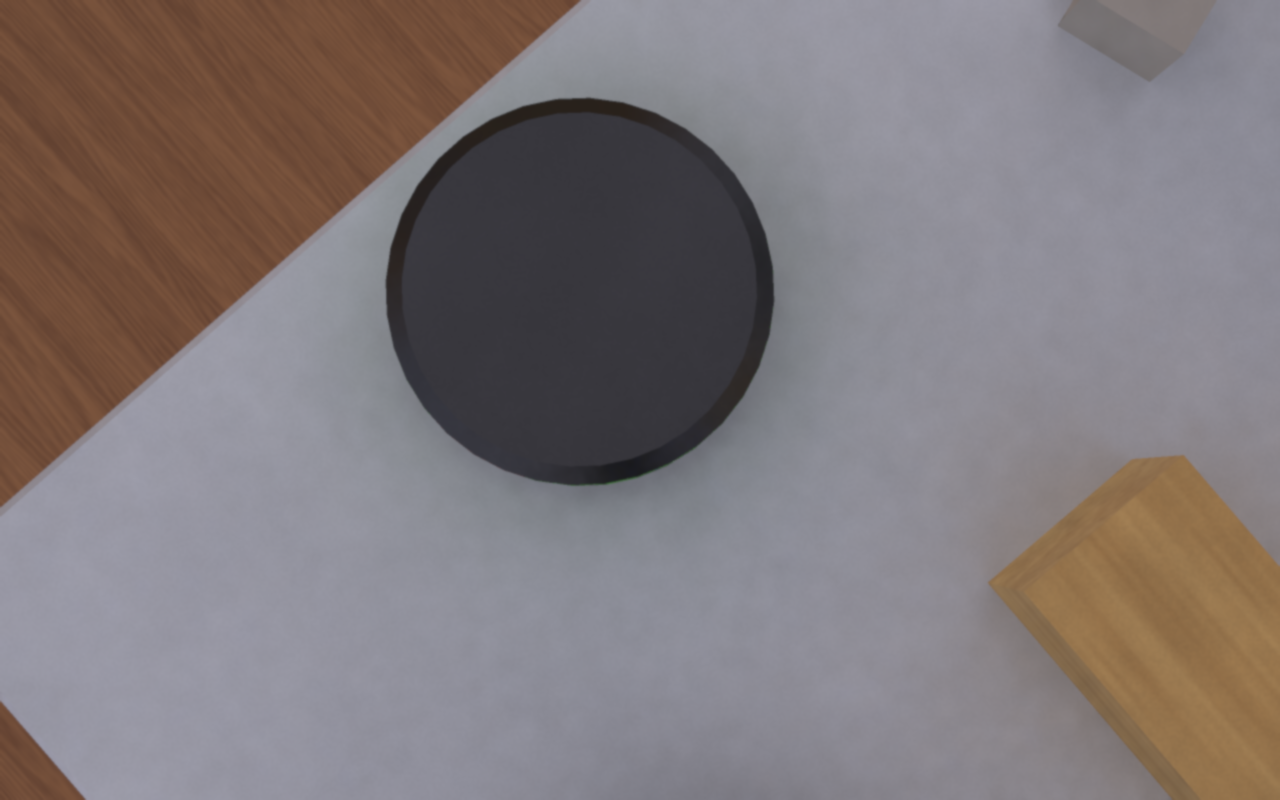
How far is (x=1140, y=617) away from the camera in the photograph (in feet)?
1.465

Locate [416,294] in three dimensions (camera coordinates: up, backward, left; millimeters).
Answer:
(23, -462, 48)

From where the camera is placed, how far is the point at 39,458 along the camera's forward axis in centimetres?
130.0

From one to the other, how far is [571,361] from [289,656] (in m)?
0.100

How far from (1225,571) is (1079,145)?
11.0cm

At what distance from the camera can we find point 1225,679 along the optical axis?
1.463ft

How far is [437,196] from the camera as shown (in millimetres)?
463

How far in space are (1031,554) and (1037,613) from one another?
30 millimetres

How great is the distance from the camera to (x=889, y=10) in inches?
19.69

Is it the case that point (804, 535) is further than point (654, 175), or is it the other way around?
point (804, 535)

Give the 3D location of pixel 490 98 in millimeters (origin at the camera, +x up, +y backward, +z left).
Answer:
(71, -499, 35)

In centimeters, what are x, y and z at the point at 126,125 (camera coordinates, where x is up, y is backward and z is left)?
(16.8, -130.9, 31.5)

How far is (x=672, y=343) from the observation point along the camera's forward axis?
46.1cm

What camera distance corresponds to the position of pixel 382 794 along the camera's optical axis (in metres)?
0.492

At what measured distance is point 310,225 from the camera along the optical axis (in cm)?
130.7

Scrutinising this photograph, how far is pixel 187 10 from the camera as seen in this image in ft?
4.307

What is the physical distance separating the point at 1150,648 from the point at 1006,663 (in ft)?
0.173

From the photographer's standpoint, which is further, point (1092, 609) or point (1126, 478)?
point (1126, 478)

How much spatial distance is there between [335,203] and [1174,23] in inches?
35.18

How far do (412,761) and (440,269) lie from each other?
0.381ft
